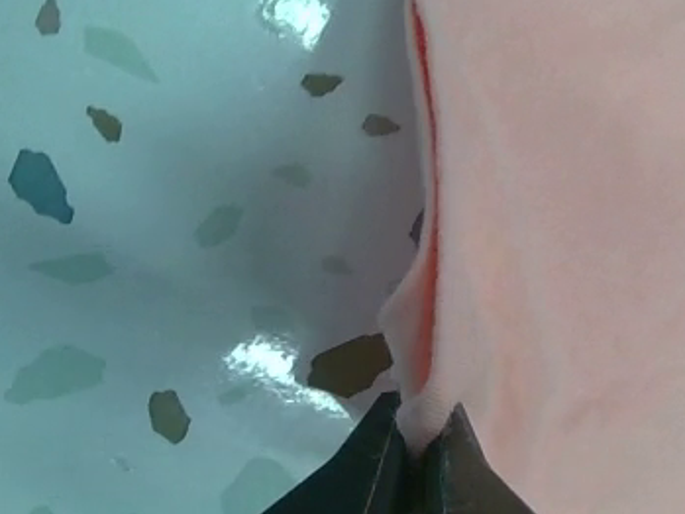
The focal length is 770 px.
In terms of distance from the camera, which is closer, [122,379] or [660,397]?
[122,379]

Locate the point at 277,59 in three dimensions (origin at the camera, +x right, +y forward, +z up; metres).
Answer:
(-0.013, 0.169, 0.042)

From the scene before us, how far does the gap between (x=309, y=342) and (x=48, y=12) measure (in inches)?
3.45

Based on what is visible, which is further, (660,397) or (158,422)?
(660,397)

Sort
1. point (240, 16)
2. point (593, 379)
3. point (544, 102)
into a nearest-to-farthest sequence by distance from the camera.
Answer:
1. point (240, 16)
2. point (544, 102)
3. point (593, 379)

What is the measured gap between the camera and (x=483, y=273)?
18.8 cm

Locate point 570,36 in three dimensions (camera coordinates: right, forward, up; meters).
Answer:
(0.056, 0.183, 0.054)

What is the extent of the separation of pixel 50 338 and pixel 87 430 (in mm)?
23

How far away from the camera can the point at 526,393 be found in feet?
0.666

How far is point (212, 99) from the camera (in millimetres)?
168

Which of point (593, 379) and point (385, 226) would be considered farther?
point (593, 379)

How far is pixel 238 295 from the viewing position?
0.591 feet

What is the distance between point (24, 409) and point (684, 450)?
0.611 ft

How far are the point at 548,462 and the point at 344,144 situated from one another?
0.108 meters

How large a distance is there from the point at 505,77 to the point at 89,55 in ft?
0.297

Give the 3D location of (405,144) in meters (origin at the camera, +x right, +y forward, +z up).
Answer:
(0.015, 0.181, 0.026)

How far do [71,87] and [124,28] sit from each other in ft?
0.051

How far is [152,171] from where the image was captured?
0.168 meters

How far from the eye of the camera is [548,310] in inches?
7.89

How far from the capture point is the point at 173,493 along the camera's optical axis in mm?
188

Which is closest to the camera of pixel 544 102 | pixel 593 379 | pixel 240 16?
pixel 240 16

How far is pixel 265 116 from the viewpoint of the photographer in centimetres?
17.1

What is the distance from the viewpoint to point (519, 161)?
18.8cm
